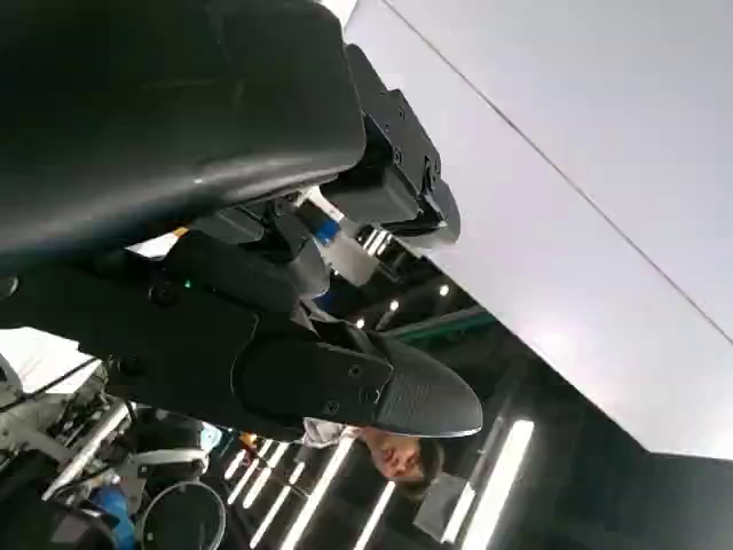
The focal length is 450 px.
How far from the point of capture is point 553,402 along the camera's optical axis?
2981 mm

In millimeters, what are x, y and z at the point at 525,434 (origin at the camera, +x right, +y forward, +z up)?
(965, 2845, -1005)

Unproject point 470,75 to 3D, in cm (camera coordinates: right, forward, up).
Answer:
(12.2, 56.3, 25.4)

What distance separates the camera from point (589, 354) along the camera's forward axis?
32.98 inches

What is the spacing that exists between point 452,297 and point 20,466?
3.15 m

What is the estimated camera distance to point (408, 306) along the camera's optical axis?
442.3cm

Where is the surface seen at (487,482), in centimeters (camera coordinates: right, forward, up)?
(72.1, 282.3, -130.2)

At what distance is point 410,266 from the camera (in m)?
4.34

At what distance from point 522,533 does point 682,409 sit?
2.25 meters

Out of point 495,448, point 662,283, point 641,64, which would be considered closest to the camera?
point 641,64

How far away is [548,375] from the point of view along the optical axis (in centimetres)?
325.7

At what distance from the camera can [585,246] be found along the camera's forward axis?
66.5cm

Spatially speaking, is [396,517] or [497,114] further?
[396,517]

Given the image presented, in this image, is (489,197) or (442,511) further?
(442,511)

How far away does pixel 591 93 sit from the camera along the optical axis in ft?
1.65

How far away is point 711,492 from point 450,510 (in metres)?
1.35

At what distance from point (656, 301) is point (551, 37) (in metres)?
0.42

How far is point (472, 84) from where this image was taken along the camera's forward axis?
571mm

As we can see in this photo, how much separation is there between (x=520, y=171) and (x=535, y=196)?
45mm

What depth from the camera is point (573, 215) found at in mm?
637

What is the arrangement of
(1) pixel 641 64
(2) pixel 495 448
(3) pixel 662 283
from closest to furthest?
(1) pixel 641 64 < (3) pixel 662 283 < (2) pixel 495 448

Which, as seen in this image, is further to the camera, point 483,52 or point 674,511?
point 674,511

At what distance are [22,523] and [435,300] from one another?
329.2 centimetres
